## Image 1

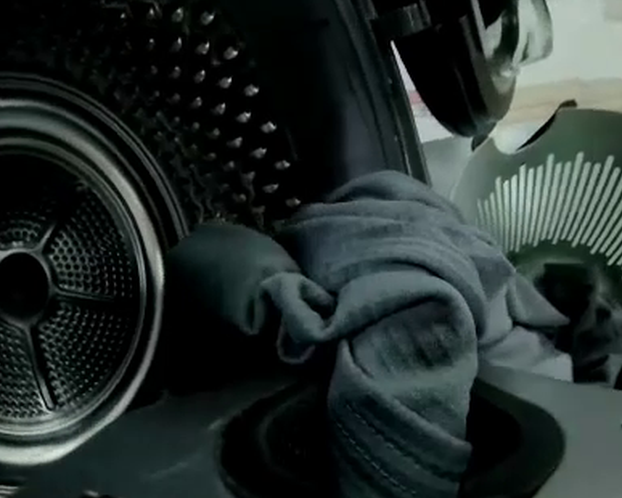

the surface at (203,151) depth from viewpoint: 0.344 meters
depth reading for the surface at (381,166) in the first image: 0.162 meters
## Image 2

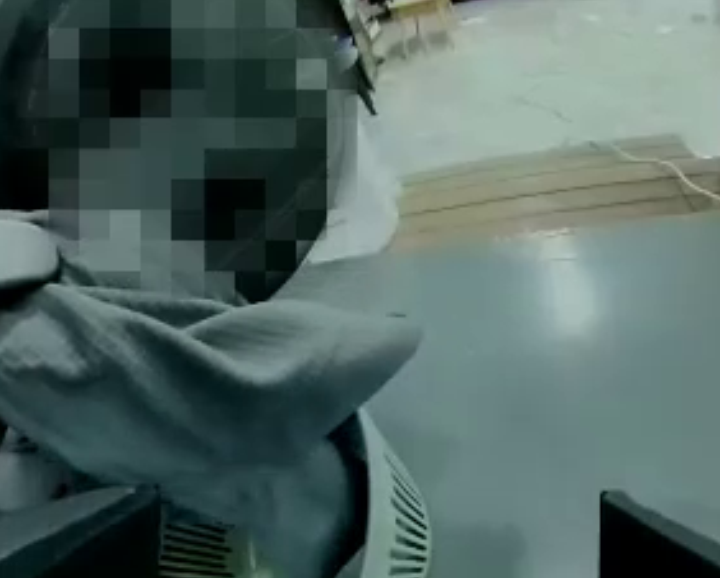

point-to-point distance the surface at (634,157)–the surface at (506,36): 2.326 meters
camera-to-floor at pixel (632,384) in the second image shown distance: 0.458 meters
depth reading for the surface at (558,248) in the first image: 0.281 meters
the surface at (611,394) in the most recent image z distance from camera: 0.462 meters
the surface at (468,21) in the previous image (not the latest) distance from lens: 0.107 meters
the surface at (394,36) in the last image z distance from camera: 3.670 meters
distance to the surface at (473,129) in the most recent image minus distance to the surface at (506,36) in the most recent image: -0.935 meters
